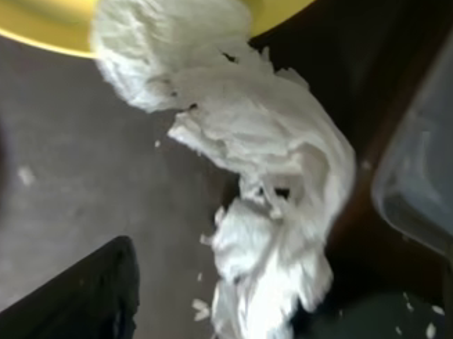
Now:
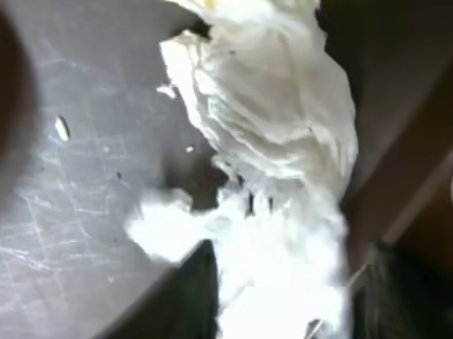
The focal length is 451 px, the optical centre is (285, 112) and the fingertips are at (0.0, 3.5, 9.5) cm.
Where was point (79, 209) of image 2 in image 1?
[46, 245]
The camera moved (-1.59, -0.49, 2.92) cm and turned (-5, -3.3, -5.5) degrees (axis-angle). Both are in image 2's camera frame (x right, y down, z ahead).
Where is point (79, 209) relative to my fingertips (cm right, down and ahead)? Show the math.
In image 1: (46, 245)
Lens distortion: small
With the camera's turn undone = (46, 245) rotated by (5, 3.3, 5.5) degrees = (73, 179)
Shift in y = 179 - 209 = -30 px
Pixels from centre = 179 - 112 = 67 px
Depth = (focal length · move down - pixels from centre · move ahead) / shift = (451 · (-0.49) - 67 · 2.92) / (-30) = (-220.99 - 195.64) / (-30) = -416.63 / (-30) = 13.9 cm
Right of the camera = (x - centre x) · depth / focal length = (79 - 285) · 13.9 / 451 = -6.3 cm
Down from the camera = (y - centre y) · depth / focal length = (209 - 112) · 13.9 / 451 = 3.0 cm
From the fingertips = (right, down, depth) - fingertips = (-6.3, 3.0, 13.9) - (0.0, 3.5, 9.5) = (-6.3, -0.5, 4.4) cm
Between the fingers? no
